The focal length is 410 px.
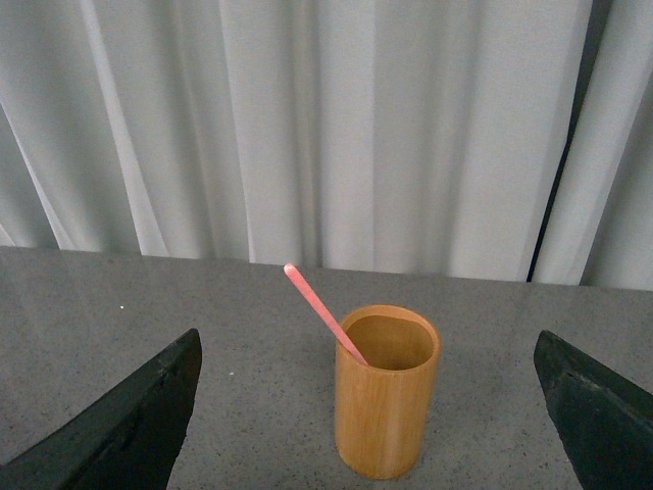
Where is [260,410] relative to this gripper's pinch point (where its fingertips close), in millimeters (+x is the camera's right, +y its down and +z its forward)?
(-76, 141, 313)

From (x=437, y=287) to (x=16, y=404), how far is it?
53.1 cm

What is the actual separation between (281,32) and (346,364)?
0.397 m

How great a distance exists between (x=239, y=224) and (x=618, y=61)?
0.547 meters

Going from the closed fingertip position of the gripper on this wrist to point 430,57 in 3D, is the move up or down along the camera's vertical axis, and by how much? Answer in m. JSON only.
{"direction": "up", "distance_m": 0.256}

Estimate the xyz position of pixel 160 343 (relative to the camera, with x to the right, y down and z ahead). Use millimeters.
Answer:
(-207, 115, 501)

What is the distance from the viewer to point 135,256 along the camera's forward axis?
683mm

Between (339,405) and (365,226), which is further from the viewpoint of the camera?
(365,226)

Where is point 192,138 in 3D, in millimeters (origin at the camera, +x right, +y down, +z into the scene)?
(-203, -169, 608)

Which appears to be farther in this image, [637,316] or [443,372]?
[637,316]

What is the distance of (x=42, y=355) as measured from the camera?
1.603ft

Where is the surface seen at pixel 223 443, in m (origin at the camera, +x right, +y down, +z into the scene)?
(-0.098, 0.182, 0.382)

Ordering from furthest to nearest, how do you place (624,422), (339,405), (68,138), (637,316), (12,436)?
(68,138) → (637,316) → (12,436) → (339,405) → (624,422)

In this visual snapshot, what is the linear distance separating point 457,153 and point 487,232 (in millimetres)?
121

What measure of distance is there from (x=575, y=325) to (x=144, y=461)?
1.882 ft

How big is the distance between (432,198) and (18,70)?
1.949 ft

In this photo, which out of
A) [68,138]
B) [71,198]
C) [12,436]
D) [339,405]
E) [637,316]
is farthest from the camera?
[71,198]

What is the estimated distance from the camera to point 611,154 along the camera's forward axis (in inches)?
19.45

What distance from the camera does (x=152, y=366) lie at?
0.083m

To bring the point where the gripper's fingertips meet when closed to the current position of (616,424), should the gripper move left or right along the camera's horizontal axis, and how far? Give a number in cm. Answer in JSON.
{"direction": "right", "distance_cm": 4.6}

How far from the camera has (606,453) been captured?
77 millimetres

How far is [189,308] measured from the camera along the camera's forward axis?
0.560m

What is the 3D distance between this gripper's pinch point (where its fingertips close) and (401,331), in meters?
0.263

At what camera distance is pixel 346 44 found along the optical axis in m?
0.472

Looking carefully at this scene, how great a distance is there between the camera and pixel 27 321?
544 millimetres

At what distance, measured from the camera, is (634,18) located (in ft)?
1.401

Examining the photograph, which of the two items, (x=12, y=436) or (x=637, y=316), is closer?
(x=12, y=436)
